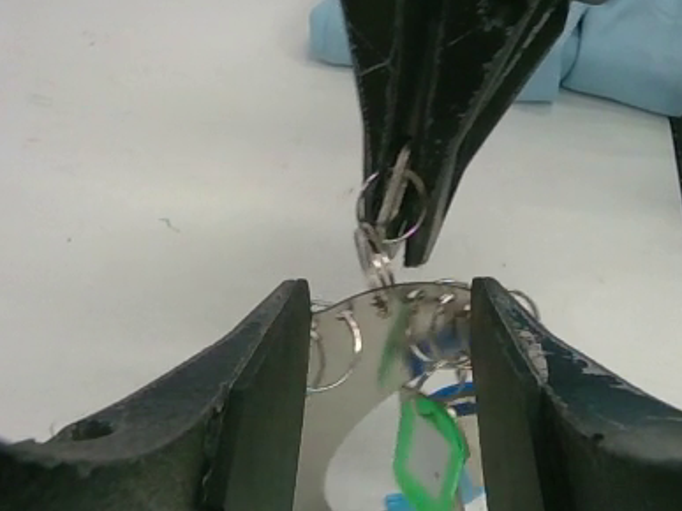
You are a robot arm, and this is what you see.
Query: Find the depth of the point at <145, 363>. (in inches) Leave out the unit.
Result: 14.2
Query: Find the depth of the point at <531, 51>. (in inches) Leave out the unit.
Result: 6.8
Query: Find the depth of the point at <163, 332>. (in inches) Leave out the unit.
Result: 14.6
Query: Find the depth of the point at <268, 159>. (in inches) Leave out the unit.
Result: 18.1
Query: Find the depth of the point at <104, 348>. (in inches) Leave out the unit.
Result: 14.4
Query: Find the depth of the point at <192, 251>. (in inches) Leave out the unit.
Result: 16.1
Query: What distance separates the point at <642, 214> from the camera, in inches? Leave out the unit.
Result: 15.9
